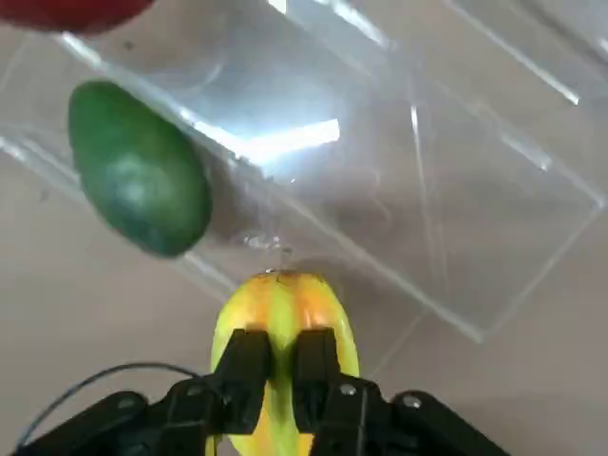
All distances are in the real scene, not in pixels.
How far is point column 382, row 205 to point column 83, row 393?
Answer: about 266 millimetres
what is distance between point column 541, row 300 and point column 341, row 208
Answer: about 152 millimetres
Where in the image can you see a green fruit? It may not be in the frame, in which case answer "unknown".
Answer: column 139, row 168
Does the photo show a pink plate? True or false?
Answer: false
